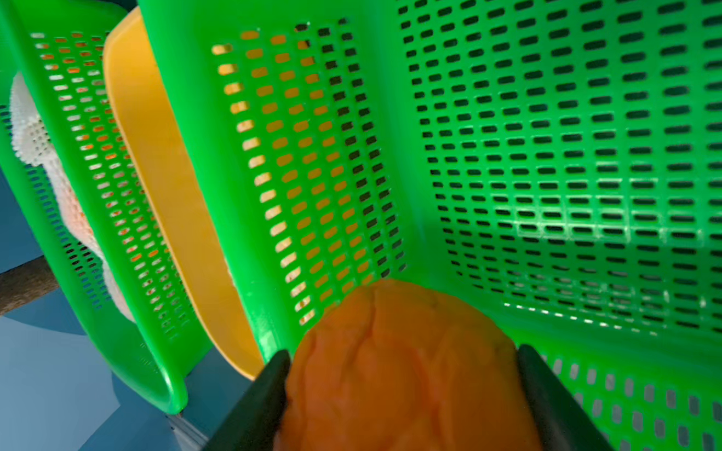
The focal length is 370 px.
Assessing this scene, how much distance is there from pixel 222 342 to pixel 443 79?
0.864 ft

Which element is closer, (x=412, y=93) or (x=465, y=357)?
(x=465, y=357)

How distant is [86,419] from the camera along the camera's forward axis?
33.70 inches

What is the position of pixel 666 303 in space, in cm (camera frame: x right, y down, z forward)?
(13.2, 3.1, 15.4)

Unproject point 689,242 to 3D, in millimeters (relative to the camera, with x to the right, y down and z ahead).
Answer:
(131, 6, 137)

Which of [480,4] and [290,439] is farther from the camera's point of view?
[480,4]

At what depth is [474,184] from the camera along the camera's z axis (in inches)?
7.50

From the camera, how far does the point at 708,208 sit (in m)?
0.13

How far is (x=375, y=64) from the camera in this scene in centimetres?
19.1

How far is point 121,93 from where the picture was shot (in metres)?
0.27

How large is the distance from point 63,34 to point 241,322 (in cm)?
25.1

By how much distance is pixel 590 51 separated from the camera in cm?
12.9

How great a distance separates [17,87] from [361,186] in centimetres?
37.4

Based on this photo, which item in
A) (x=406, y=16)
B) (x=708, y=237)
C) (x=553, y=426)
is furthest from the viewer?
(x=406, y=16)

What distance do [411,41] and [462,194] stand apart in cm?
8.0

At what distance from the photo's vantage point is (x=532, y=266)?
0.19m

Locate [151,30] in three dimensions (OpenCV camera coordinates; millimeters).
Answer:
(-78, -69, 138)

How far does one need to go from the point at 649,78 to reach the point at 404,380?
13.2cm

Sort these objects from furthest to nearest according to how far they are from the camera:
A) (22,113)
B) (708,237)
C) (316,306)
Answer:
(22,113) > (316,306) > (708,237)

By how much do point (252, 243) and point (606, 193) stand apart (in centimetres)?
15.6

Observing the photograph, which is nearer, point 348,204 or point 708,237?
point 708,237

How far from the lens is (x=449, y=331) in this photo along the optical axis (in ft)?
0.29

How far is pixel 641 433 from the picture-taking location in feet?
0.52
